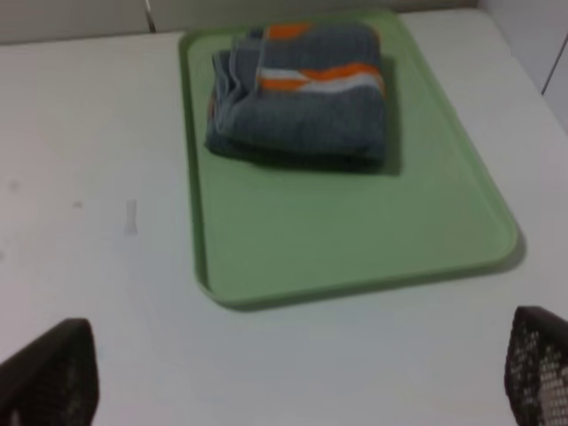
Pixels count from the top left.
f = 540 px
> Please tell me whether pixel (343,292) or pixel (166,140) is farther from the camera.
pixel (166,140)
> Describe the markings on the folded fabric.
Orange and white stripes
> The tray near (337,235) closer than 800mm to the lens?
yes
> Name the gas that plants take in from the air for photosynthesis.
Plants take in carbon dioxide for photosynthesis.
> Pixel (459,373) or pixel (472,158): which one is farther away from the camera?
pixel (472,158)
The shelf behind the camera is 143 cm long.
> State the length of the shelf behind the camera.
The shelf behind the camera is 143 cm long.
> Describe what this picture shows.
A folded grey cloth with orange and white stripes sits at the far end of a green tray on a white surface, with dark gripper fingers at the lower corners.
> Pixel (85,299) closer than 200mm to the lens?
no
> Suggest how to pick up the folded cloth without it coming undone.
Grip all of its layers together and lift it slowly so the folds stay in place.
